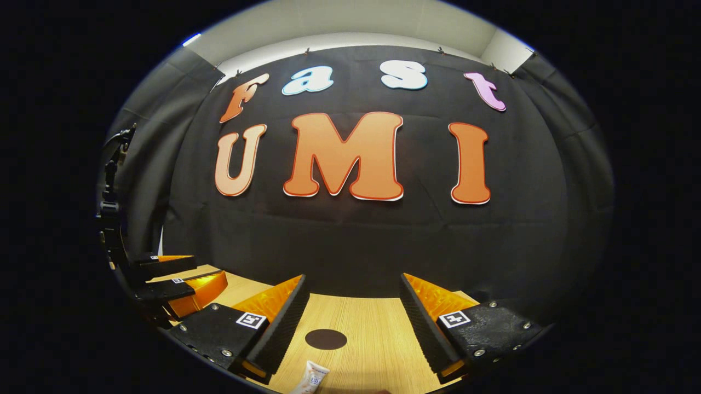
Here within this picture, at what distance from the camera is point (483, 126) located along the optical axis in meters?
0.425

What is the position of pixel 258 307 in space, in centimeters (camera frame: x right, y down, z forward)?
(-6.0, 7.6, 8.0)

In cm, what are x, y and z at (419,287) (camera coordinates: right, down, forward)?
(5.1, 7.5, 11.3)

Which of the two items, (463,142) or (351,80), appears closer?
(463,142)

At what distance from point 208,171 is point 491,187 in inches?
42.82

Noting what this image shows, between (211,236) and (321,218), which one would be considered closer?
(321,218)

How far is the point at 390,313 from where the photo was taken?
14.89 inches

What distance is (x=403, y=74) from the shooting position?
48.1cm

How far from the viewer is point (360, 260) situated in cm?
47.5

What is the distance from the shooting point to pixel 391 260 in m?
0.465

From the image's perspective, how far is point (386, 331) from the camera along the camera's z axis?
0.293m

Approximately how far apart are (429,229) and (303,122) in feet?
1.784

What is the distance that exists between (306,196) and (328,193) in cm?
6.6

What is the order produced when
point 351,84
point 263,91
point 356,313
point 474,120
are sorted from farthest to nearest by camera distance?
point 263,91 > point 351,84 > point 474,120 > point 356,313

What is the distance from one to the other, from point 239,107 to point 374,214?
2.665 feet

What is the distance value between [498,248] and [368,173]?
0.529m

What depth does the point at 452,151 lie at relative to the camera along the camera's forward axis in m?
0.443

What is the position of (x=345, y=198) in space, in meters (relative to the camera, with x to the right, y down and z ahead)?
(-0.019, -0.011, 0.481)

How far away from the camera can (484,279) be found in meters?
0.431

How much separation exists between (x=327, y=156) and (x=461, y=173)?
40.2 cm

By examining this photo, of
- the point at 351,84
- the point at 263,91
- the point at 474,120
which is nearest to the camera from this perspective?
the point at 474,120

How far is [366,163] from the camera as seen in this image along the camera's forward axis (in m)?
0.473

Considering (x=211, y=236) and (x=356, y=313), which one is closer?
(x=356, y=313)
